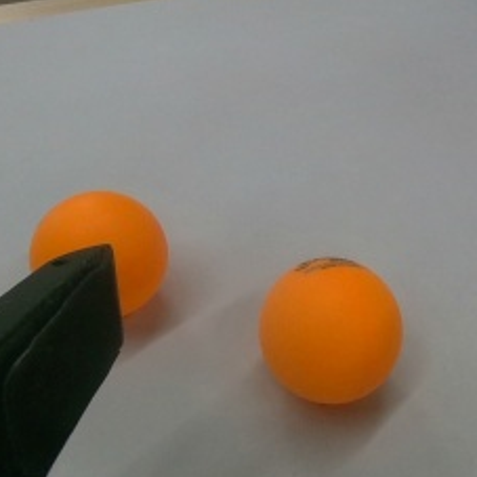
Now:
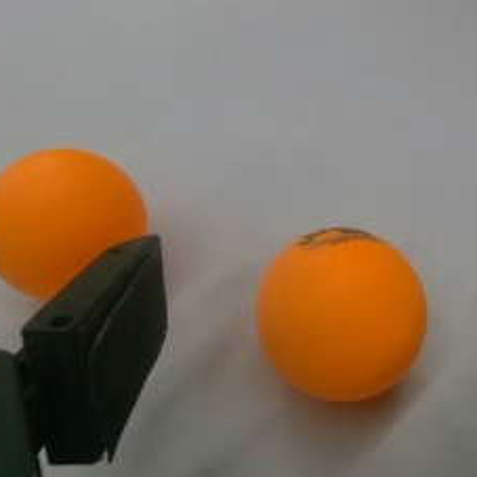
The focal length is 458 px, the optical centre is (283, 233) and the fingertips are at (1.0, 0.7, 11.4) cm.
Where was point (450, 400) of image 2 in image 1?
[428, 409]
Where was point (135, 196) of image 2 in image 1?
[158, 231]
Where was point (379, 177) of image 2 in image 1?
[368, 219]
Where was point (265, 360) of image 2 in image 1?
[266, 369]
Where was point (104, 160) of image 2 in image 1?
[134, 201]
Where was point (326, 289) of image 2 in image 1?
[317, 305]
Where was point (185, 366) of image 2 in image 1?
[194, 377]
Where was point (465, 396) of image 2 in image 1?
[441, 405]
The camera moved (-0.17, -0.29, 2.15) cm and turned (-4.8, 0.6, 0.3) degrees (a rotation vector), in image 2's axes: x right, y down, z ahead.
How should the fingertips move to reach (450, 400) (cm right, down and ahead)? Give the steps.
Match in image 1: (428, 409)
Lens distortion: small
Without the rotation = (428, 409) rotated by (4.8, -0.6, -0.3) degrees = (420, 365)
Parallax in y = 365 − 400 = -35 px
Pixels from centre = 365 − 233 = 132 px
Depth = (focal length × move down − pixels from centre × move ahead) / parallax = (458 × (-0.29) − 132 × 2.15) / (-35) = (-132.82 − 283.8) / (-35) = -416.62 / (-35) = 11.9 cm
Right of the camera = (x − centre x) × depth / focal length = (450 − 283) × 11.9 / 458 = 4.3 cm
Down from the camera = (y − centre y) × depth / focal length = (400 − 233) × 11.9 / 458 = 4.3 cm
Offset = (right, down, depth) − fingertips = (4.3, 4.3, 11.9) − (1.0, 0.7, 11.4) = (3.3, 3.6, 0.5) cm
Between the fingers? no
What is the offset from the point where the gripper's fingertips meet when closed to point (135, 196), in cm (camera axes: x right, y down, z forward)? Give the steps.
Match in image 1: (158, 231)
Lens distortion: small
Without the rotation = (158, 231) rotated by (4.8, -0.6, -0.3) degrees = (152, 193)
Parallax in x = 152 − 135 = 17 px
Pixels from centre = 152 − 283 = -131 px
Depth = (focal length × move right − pixels from centre × move ahead) / parallax = (458 × (-0.17) − (-131) × 2.15) / 17 = (-77.86 − (-281.65)) / 17 = 203.79 / 17 = 12.0 cm
Right of the camera = (x − centre x) × depth / focal length = (135 − 283) × 12.0 / 458 = -3.9 cm
Down from the camera = (y − centre y) × depth / focal length = (196 − 233) × 12.0 / 458 = -1.0 cm
Offset = (right, down, depth) − fingertips = (-3.9, -1.0, 12.0) − (1.0, 0.7, 11.4) = (-4.9, -1.7, 0.6) cm
Between the fingers? maybe
